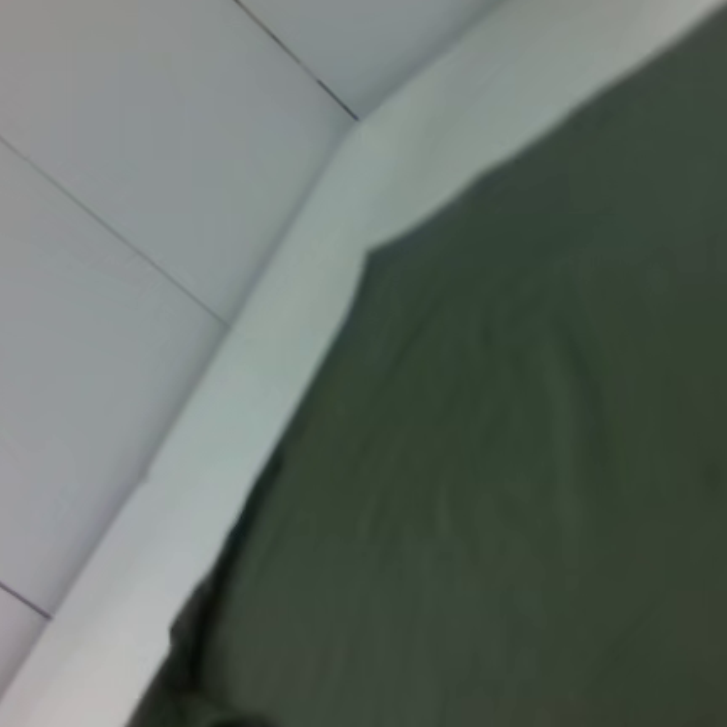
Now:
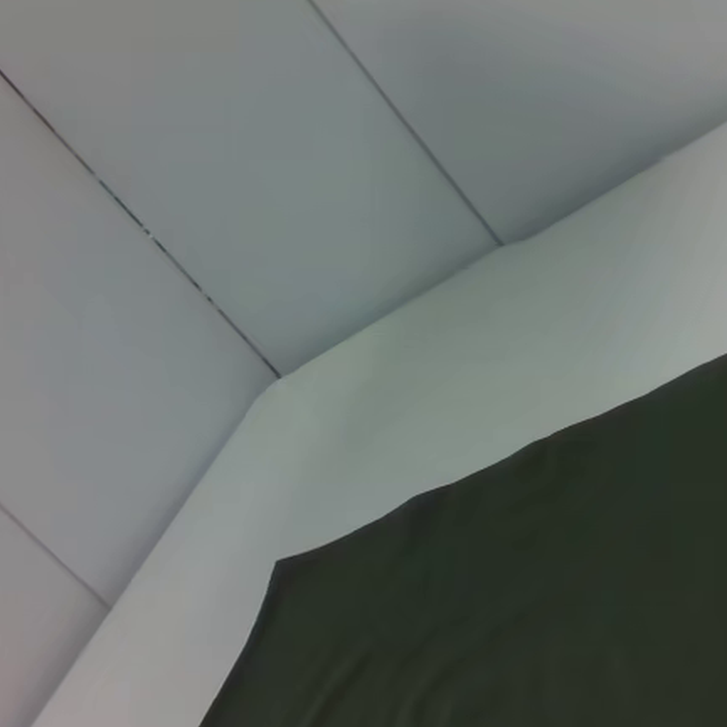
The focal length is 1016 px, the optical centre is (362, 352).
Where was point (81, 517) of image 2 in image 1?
[198, 250]
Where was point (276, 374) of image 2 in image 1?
[355, 118]
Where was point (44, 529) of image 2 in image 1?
[169, 260]
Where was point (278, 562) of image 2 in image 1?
[366, 251]
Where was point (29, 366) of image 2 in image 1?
[136, 120]
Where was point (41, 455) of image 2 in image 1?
[157, 198]
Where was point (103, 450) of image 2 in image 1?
[209, 192]
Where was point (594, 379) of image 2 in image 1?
[630, 44]
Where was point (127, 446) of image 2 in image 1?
[229, 189]
